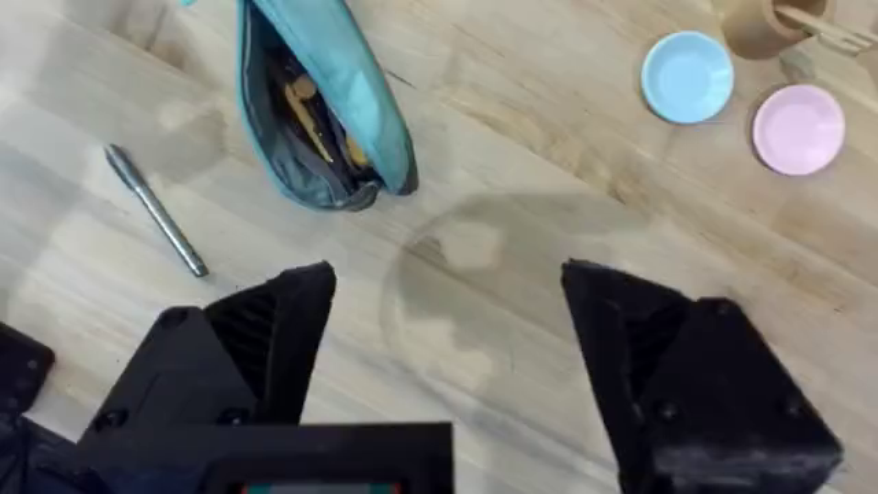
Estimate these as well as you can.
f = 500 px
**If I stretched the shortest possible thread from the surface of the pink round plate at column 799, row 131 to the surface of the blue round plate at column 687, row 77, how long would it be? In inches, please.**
around 1.2 in

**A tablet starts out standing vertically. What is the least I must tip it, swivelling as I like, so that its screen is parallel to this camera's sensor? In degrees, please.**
around 85 degrees

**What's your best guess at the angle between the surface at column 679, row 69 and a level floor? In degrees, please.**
around 1 degree

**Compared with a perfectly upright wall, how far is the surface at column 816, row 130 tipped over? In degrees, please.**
around 83 degrees

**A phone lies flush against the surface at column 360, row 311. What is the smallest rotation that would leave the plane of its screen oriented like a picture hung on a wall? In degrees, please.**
around 90 degrees

